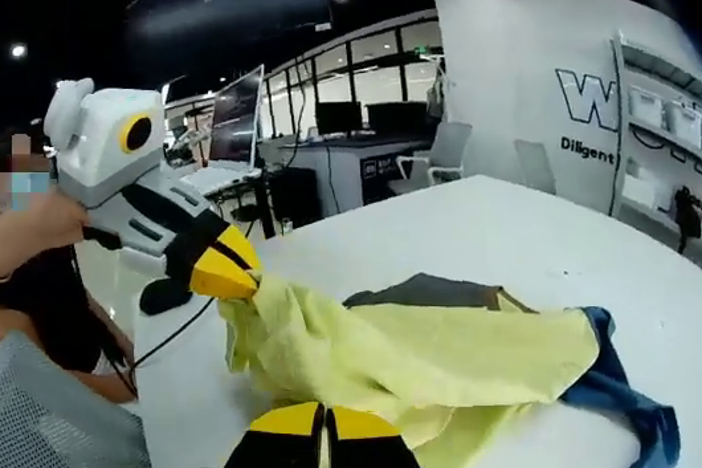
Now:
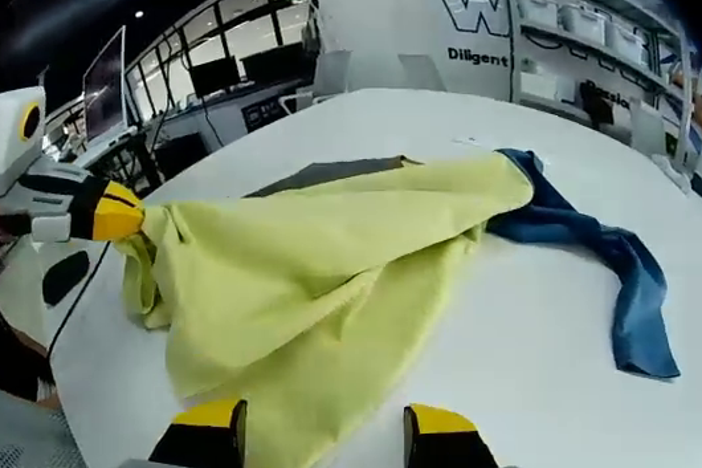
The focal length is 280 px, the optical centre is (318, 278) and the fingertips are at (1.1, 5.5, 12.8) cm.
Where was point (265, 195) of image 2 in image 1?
[374, 303]
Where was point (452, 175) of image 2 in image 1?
[536, 332]
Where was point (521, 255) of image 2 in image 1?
[566, 415]
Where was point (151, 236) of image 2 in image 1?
[263, 314]
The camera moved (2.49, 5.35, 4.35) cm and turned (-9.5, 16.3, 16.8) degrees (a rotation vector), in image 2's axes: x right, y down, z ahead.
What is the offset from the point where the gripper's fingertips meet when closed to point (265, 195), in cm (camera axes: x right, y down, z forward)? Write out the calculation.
In image 1: (374, 303)
Lens distortion: too large to triangulate
Depth ≈ 30.1 cm
Right of the camera ≈ -6.0 cm
Down from the camera ≈ -9.3 cm
From the fingertips = (right, down, depth) - fingertips = (-6.0, -9.3, 30.1) - (1.1, 5.5, 12.8) = (-7.1, -14.8, 17.3) cm
Between the fingers? no
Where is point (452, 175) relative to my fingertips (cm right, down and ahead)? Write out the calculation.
In image 1: (536, 332)
Lens distortion: too large to triangulate
Depth ≈ 23.1 cm
Right of the camera ≈ 12.7 cm
Down from the camera ≈ -9.7 cm
From the fingertips = (right, down, depth) - fingertips = (12.7, -9.7, 23.1) - (1.1, 5.5, 12.8) = (11.6, -15.2, 10.3) cm
Between the fingers? no
